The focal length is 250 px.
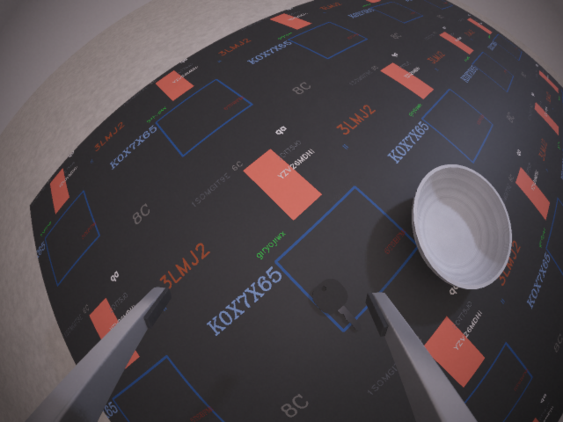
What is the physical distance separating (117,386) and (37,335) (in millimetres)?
1762

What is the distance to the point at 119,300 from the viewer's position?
0.191 meters

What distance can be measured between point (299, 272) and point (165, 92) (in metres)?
0.289

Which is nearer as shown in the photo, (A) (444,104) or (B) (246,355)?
(B) (246,355)

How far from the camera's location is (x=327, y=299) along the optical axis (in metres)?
0.179

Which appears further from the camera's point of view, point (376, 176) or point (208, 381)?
point (376, 176)

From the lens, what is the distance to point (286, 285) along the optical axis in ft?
0.617

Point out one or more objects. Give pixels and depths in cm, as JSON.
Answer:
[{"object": "bowl", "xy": [461, 227], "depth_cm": 18.6}]

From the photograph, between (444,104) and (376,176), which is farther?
(444,104)

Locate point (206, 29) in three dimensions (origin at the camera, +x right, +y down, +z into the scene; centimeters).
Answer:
(-70.1, -167.0, 177.0)

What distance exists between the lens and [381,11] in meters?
0.342

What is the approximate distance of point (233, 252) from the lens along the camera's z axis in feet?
0.659

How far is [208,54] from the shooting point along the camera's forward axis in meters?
0.311

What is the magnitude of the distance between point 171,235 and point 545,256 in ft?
1.355

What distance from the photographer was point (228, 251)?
7.93 inches

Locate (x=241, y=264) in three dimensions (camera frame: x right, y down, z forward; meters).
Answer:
(-0.033, 0.043, 0.197)

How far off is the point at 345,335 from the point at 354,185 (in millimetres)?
129

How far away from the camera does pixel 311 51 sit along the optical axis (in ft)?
0.956
